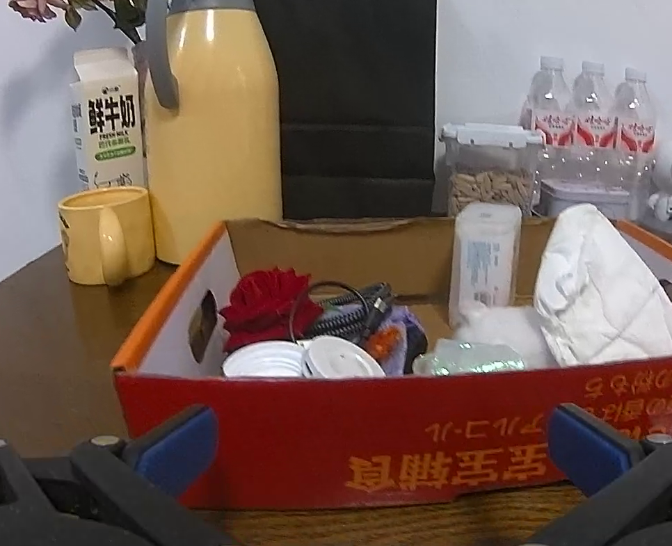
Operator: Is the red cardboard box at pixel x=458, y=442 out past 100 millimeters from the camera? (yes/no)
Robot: yes
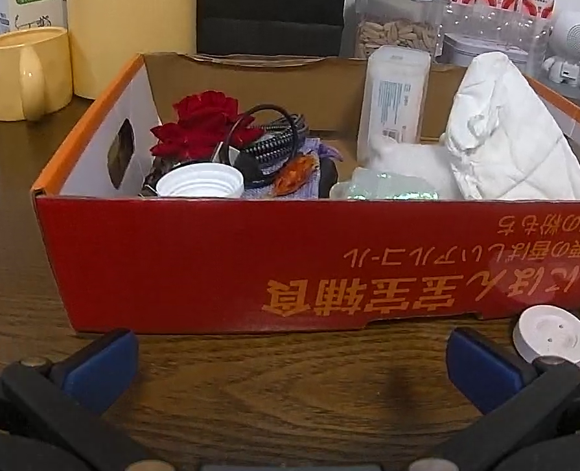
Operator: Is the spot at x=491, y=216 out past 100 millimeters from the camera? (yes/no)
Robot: yes
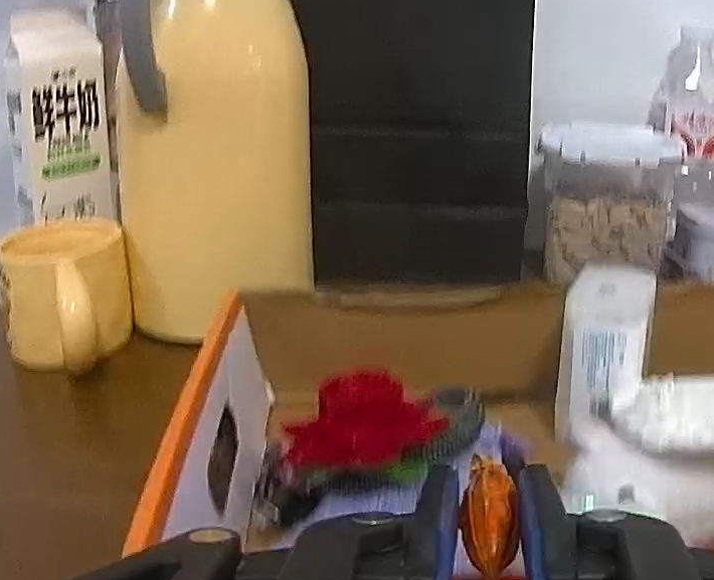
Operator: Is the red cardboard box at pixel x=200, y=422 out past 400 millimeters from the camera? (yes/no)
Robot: no
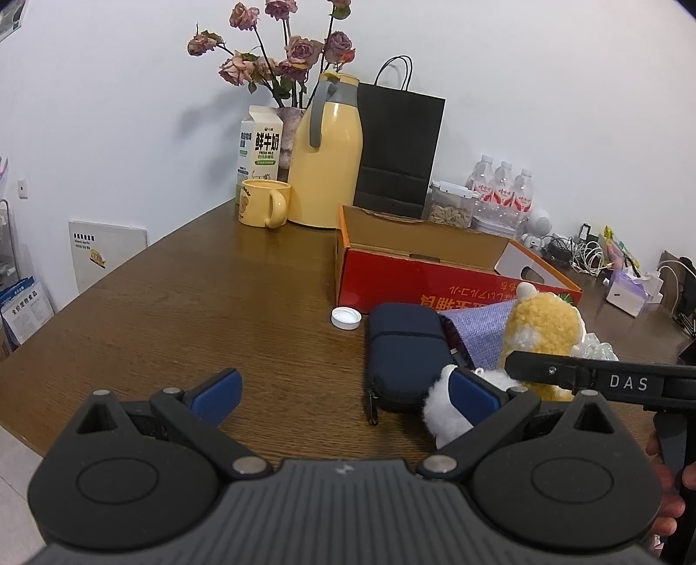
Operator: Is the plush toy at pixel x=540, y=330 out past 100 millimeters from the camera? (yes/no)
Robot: yes
